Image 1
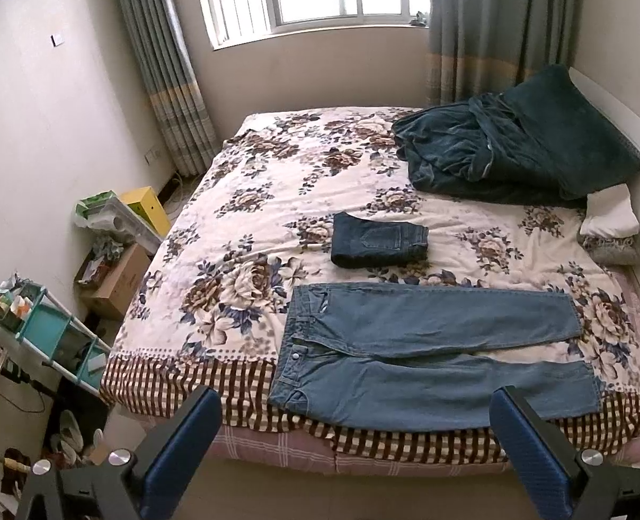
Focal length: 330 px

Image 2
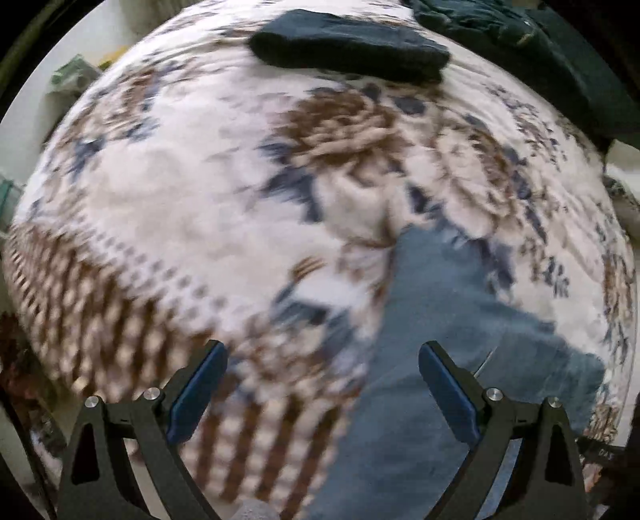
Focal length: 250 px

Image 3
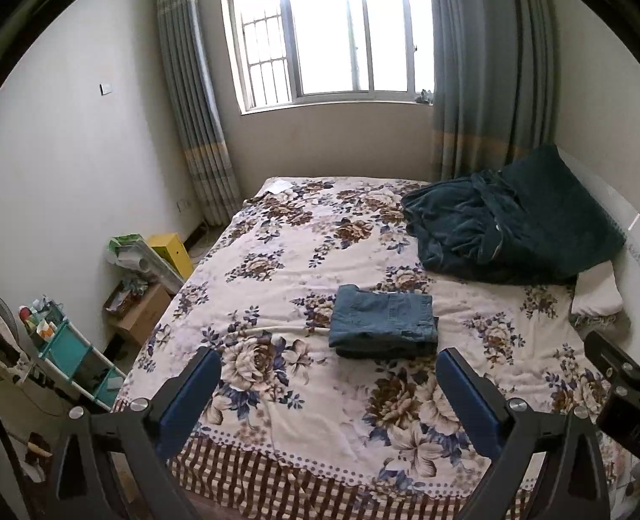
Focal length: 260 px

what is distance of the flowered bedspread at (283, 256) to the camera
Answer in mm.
Approx. 1063 mm
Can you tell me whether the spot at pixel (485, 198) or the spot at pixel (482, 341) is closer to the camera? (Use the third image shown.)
The spot at pixel (482, 341)
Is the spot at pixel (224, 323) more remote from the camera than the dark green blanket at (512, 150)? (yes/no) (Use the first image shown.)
No
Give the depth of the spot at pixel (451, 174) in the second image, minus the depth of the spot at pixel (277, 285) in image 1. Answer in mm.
-746 mm
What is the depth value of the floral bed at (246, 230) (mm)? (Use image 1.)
Approx. 1140 mm
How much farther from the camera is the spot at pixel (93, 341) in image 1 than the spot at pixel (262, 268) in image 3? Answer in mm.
160 mm
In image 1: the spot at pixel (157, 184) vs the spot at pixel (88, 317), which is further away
The spot at pixel (157, 184)
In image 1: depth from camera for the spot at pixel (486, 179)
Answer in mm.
Approx. 1056 mm
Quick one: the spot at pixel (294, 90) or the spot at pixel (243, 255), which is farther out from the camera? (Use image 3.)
The spot at pixel (294, 90)
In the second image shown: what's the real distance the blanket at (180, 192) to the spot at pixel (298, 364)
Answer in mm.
Approx. 183 mm
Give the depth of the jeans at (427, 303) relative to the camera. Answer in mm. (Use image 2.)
Approx. 175 mm
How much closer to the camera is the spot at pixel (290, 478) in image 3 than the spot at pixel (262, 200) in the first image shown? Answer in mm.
809 mm
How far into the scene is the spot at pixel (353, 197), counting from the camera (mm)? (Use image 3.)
Approx. 1393 mm
